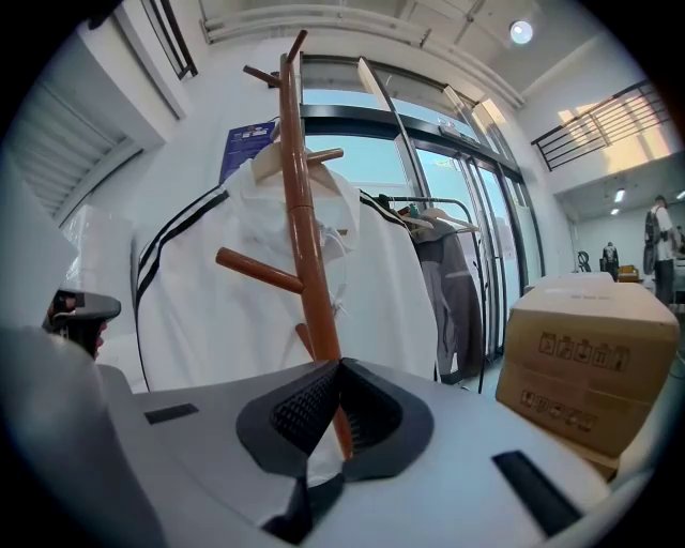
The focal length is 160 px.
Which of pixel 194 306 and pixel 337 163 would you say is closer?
pixel 194 306

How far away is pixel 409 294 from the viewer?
0.826 ft

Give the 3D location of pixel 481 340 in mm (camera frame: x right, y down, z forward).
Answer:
(596, 270, 543)

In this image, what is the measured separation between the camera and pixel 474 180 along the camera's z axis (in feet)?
4.385

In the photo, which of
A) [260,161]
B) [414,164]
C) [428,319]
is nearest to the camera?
[260,161]

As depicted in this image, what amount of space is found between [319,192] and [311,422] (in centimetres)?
25.1

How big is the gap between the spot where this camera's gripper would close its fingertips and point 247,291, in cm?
14.1

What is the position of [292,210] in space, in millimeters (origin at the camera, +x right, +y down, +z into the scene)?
(-57, -77, 171)

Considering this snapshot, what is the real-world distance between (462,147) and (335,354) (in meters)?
2.451

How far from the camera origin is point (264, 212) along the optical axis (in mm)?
189

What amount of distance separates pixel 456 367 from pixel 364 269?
29.93 inches

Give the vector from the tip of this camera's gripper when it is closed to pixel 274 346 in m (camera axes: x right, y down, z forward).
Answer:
(-0.090, 0.044, 0.103)

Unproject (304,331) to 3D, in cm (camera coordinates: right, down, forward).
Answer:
(-6.0, 8.3, 24.2)

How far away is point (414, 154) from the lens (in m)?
1.174

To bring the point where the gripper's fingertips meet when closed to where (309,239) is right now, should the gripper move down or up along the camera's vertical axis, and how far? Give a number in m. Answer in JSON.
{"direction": "up", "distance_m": 0.096}

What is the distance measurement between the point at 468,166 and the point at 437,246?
166.8cm

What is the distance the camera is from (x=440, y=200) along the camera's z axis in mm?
804

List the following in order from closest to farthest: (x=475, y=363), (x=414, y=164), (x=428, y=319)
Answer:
(x=428, y=319)
(x=475, y=363)
(x=414, y=164)

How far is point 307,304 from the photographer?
172 mm

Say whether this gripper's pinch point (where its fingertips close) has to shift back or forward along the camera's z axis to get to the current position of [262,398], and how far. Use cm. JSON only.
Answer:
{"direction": "back", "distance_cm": 4.7}

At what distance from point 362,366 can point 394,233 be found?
22.8cm

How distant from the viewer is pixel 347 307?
0.772 feet

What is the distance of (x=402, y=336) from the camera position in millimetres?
242

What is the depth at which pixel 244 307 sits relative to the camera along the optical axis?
0.181 meters

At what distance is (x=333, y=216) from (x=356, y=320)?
0.152 metres

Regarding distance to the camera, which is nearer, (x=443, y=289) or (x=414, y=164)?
(x=443, y=289)

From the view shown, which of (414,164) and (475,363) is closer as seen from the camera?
(475,363)
